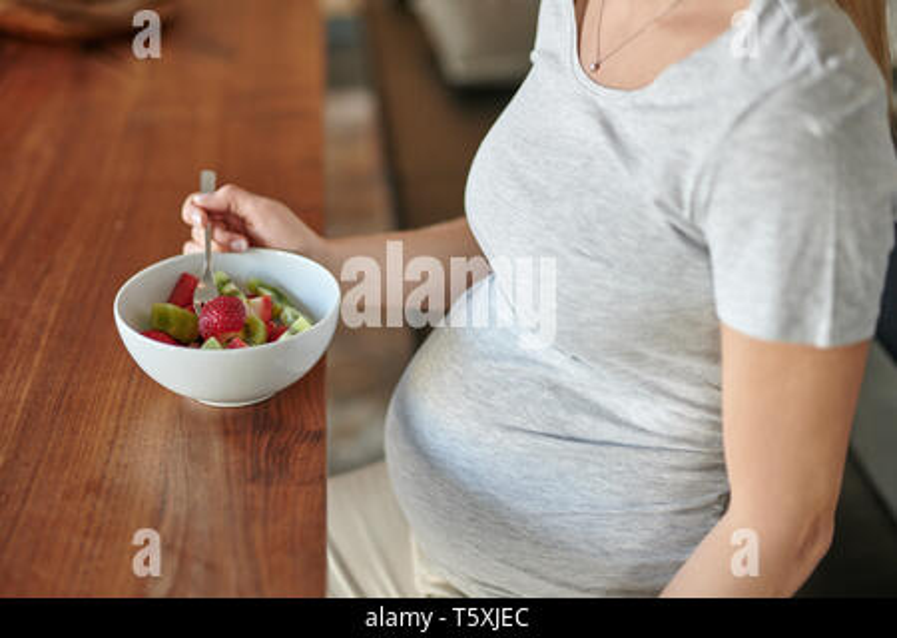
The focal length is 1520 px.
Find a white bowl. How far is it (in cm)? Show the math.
Position in the image: (232, 363)
Opposite edges: (122, 339), (337, 318)
Span in pixels = √((337 − 122)² + (339 − 318)²) = 216 px
Physical span ≈ 14.5 cm
Distance from the camera = focal length × physical span ÷ span in pixels = 1520 × 14.5 ÷ 216 = 102.0 cm
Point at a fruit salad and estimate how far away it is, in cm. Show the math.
Position in the image: (226, 316)
Opposite edges: (152, 318), (305, 316)
Span in pixels = √((305 − 152)² + (318 − 316)²) = 153 px
Physical span ≈ 10.7 cm
Distance from the camera = focal length × physical span ÷ span in pixels = 1520 × 10.7 ÷ 153 = 106.3 cm
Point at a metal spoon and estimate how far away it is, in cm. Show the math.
Position in the image: (208, 276)
Opposite edges: (198, 314), (208, 172)
Span in pixels = √((208 − 198)² + (314 − 172)²) = 142 px
Physical span ≈ 10.2 cm
Distance from the camera = focal length × physical span ÷ span in pixels = 1520 × 10.2 ÷ 142 = 109.2 cm
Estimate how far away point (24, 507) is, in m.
0.95
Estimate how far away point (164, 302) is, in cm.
109.1
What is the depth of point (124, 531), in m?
0.93
